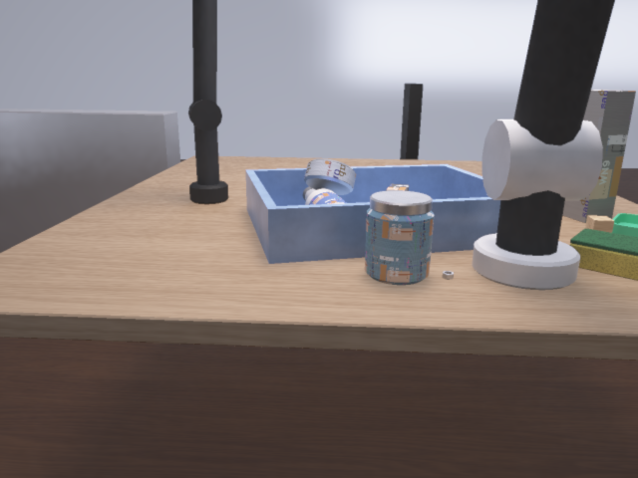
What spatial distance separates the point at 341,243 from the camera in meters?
0.698

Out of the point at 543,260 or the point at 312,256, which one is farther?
the point at 312,256

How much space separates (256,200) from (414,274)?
11.44 inches

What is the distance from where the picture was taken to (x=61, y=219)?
1.760 meters

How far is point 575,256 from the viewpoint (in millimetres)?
620

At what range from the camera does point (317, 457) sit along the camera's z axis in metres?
1.191

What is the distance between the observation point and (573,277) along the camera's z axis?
618mm

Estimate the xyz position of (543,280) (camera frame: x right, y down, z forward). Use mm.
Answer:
(263, 48, 601)

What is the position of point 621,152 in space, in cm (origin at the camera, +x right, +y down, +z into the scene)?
(51.6, -14.7, 87.7)

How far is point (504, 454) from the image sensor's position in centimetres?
120.8

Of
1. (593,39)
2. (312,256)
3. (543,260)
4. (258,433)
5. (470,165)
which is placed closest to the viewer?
(593,39)

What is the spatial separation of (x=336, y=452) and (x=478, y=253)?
758 millimetres

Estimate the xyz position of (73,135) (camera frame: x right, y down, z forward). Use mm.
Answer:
(-798, -335, 1671)

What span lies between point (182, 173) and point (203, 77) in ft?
1.360

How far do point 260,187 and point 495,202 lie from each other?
0.348 meters

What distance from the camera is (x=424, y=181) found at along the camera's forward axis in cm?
101.3

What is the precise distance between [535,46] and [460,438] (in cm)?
100.1

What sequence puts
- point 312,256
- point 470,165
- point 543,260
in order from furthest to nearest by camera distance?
point 470,165 → point 312,256 → point 543,260

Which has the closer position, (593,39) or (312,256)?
(593,39)

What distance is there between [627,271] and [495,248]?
167 mm

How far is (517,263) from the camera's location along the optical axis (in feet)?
1.979

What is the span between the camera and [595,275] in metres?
0.657

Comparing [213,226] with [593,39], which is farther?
[213,226]
